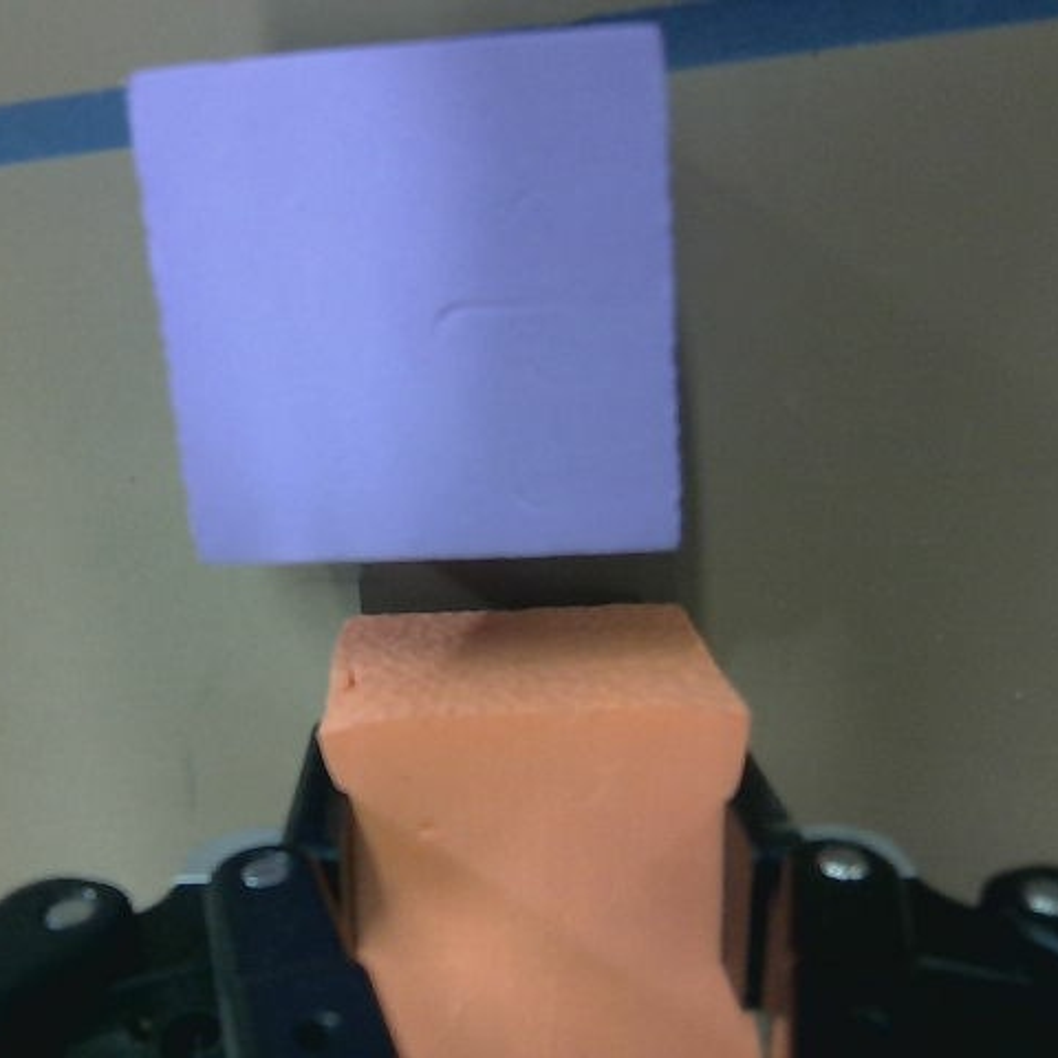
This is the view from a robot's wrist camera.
* **camera range to the orange block near 534,796:** 0.132m
* **the purple block near 424,289 grasp width:** 0.061m
* **distance from camera to the purple block near 424,289:** 0.121m
* **the purple block near 424,289 → the orange block near 534,796 length:** 0.065m
